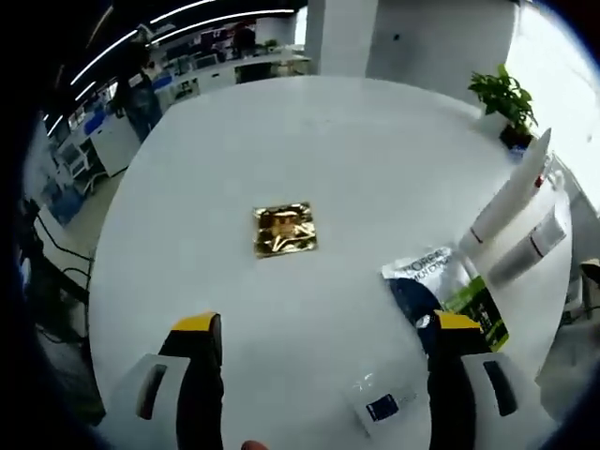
Query: From this photo, how wide is the gold sachet at (284, 229)?
a. 10.6cm b. 6.1cm
Result: b. 6.1cm
Query: Please compute the straight-line distance between the gold sachet at (284, 229) and the blue-and-white sachet at (426, 272).
a. 15.3cm b. 53.2cm c. 23.2cm d. 35.2cm
Result: a. 15.3cm
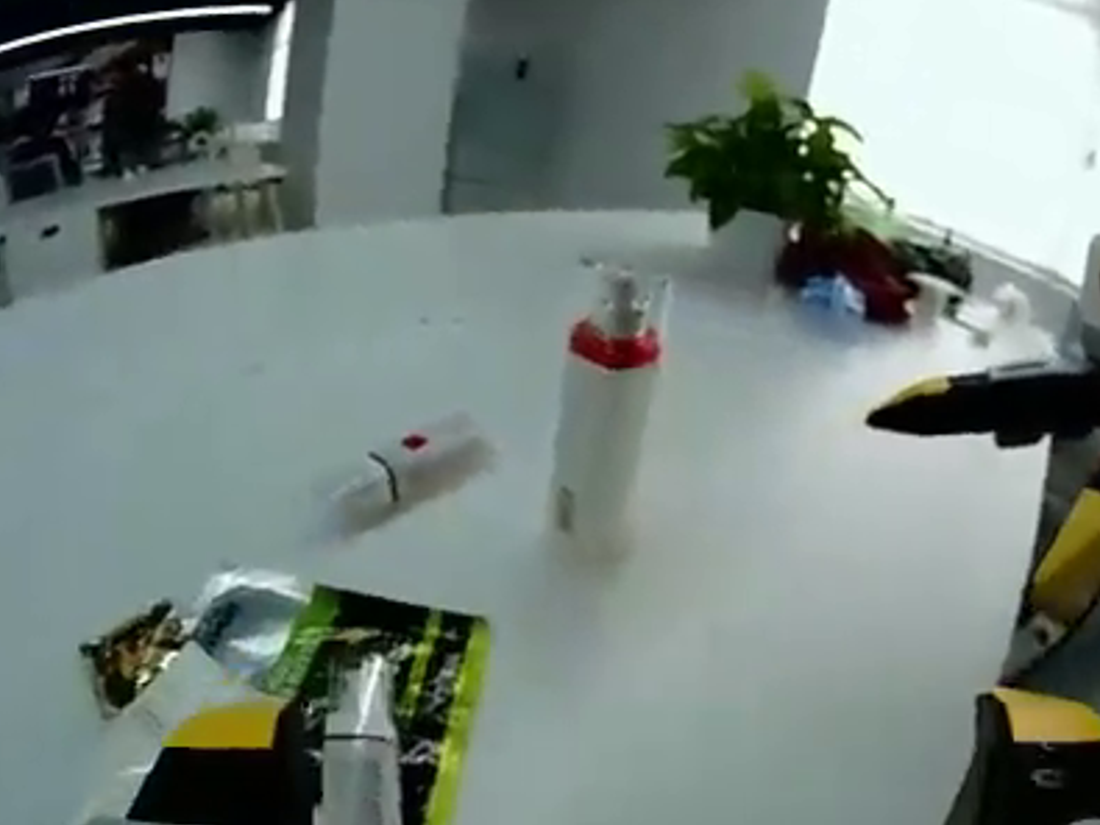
Query: From this photo, how wide is the red-collared white pump bottle?
a. 4.3cm b. 6.5cm c. 2.8cm d. 9.9cm
Result: a. 4.3cm
